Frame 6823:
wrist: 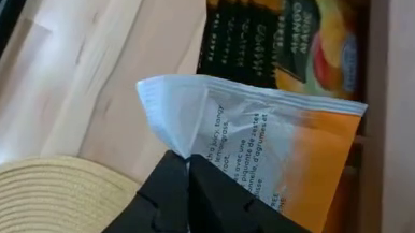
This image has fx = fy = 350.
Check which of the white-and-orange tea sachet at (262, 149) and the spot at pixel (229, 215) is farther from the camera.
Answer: The white-and-orange tea sachet at (262, 149).
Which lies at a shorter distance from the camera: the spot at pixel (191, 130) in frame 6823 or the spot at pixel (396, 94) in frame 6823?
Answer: The spot at pixel (191, 130) in frame 6823.
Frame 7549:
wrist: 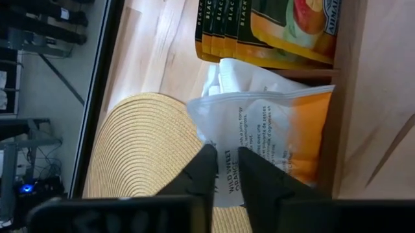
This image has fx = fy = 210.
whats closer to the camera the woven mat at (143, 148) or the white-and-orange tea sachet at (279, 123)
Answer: The white-and-orange tea sachet.
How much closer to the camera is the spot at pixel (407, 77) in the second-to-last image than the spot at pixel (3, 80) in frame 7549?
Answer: 290.9 centimetres.
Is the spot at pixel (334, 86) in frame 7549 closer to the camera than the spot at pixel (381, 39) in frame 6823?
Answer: Yes.
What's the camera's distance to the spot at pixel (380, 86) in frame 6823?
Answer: 17.5 centimetres.
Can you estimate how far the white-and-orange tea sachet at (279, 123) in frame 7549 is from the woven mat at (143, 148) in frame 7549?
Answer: 23.6 centimetres.
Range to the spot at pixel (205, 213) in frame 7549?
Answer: 5.9 centimetres.
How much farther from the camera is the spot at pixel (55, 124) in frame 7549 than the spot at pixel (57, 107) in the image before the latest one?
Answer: 255.0 centimetres.
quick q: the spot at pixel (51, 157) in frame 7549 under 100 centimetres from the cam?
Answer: No.
